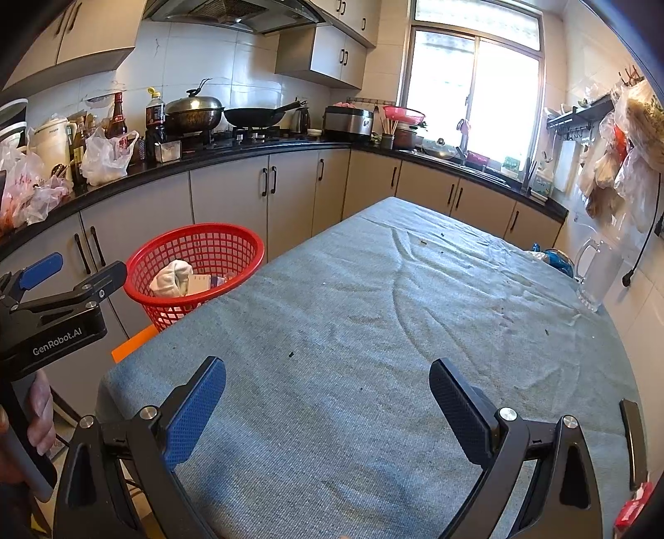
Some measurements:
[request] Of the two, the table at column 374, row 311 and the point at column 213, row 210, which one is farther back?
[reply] point at column 213, row 210
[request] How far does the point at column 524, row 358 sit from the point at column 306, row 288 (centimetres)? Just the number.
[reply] 27.5
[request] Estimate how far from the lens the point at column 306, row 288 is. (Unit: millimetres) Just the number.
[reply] 280
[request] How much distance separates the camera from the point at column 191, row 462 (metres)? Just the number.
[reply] 0.116
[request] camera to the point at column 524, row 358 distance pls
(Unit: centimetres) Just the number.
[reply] 22.5
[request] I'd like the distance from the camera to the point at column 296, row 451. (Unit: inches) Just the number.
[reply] 5.5
